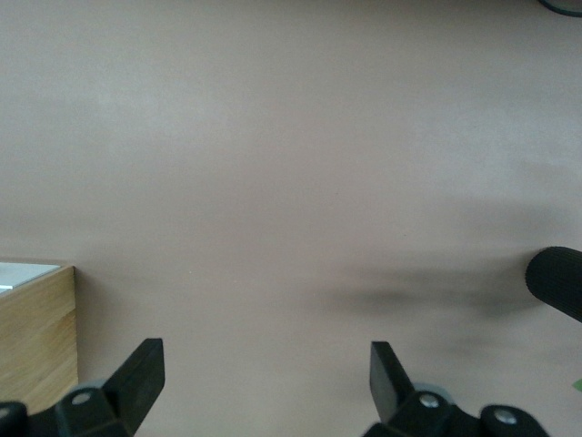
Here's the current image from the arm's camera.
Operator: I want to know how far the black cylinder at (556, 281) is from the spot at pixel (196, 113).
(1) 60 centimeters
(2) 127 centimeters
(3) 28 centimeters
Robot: 1
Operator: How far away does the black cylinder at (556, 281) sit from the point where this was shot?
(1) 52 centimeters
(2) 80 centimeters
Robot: 1
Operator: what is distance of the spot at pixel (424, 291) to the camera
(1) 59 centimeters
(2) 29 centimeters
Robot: 1
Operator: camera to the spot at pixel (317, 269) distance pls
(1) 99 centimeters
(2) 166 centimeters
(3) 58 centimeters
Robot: 3
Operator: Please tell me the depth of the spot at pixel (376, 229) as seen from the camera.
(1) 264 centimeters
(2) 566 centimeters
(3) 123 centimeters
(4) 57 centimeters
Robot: 4
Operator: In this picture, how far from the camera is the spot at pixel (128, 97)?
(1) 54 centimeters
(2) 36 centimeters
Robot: 1
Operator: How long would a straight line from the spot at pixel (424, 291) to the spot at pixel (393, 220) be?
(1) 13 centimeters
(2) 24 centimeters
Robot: 1
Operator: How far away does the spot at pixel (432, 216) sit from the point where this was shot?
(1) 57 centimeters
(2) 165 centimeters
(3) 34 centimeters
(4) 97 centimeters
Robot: 1
